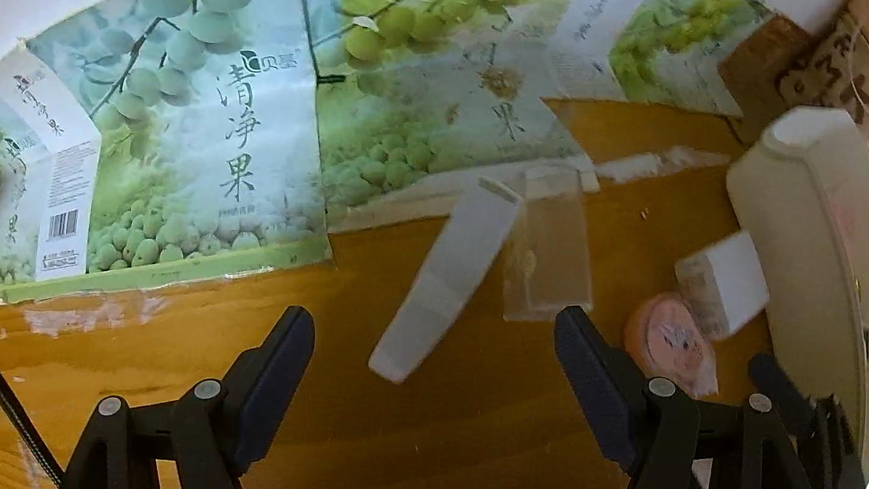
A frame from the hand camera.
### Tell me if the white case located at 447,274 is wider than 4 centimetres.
no

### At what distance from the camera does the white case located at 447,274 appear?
about 12.9 centimetres

